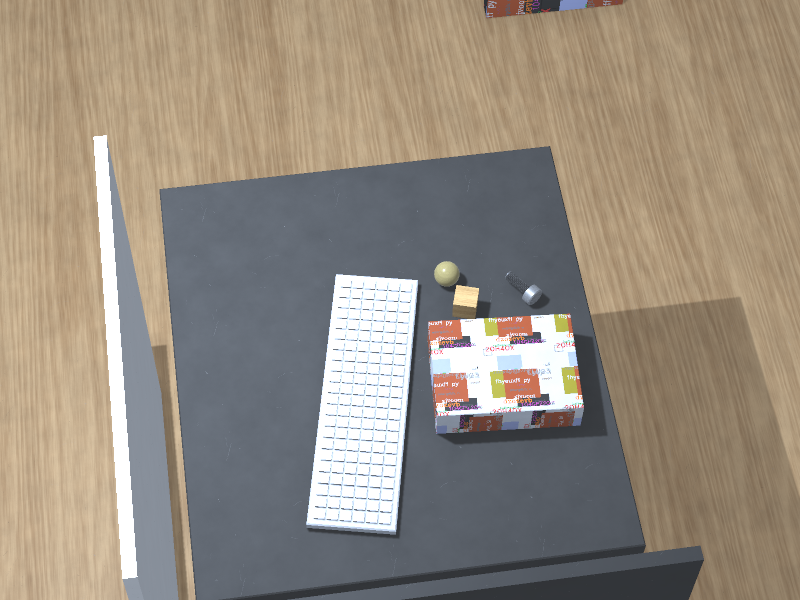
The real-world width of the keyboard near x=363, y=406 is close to 0.13 m.
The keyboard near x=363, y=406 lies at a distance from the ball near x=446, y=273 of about 0.26 m.
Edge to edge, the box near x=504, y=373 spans 0.22 m.
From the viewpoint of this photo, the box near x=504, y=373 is 2.61 m away.
